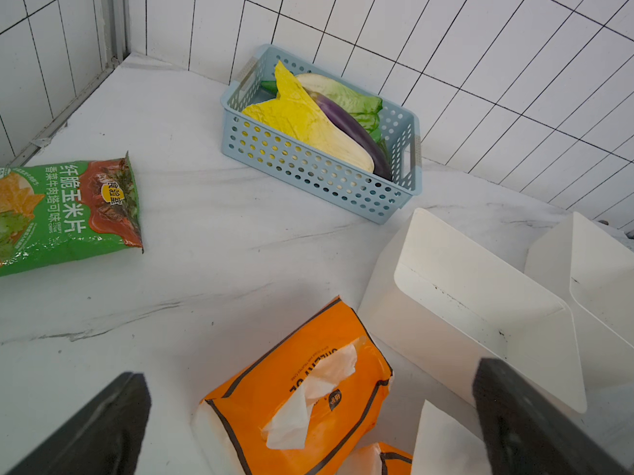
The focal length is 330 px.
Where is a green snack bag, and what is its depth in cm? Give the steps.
Pixel: (50, 218)
Edge pixels: (41, 166), (50, 264)
Size in pixels = sqrt((50 - 41)**2 + (264 - 166)**2) = 98 px
Actual size ~ 9.8 cm
Depth = focal length * actual size / size in pixels = 330 * 9.8 / 98 = 33.0 cm
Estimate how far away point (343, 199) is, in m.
0.480
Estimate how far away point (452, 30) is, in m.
0.525
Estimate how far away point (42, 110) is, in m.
0.444
